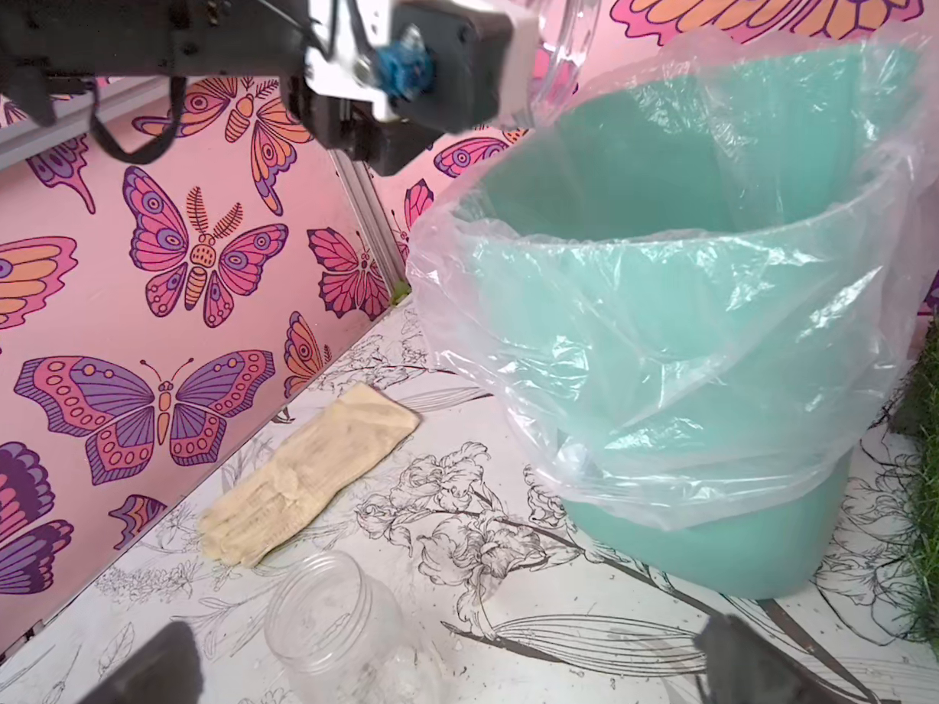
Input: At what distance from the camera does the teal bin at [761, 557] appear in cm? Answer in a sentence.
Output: The teal bin at [761, 557] appears at a camera distance of 30.0 centimetres.
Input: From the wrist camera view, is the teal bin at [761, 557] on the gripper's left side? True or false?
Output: false
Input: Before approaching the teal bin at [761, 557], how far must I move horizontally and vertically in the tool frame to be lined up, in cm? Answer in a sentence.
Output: The in-plane displacement from the gripper axis to the teal bin at [761, 557] amounts to 18.0 centimetres right and 14.4 centimetres down.
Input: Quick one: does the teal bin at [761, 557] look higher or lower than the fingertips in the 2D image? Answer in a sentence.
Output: The teal bin at [761, 557] is higher in the 2D image.
